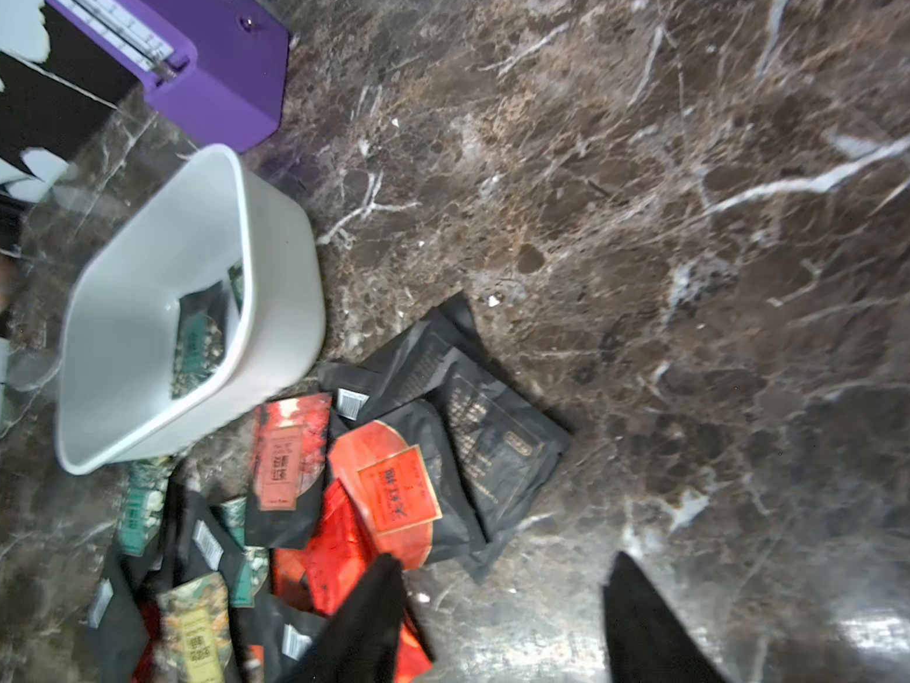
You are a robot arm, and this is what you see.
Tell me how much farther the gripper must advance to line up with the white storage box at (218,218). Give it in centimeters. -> 24.2 centimeters
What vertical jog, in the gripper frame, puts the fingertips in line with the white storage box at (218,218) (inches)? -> up: 1.3 inches
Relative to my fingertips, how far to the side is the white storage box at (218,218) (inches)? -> left: 8.4 inches
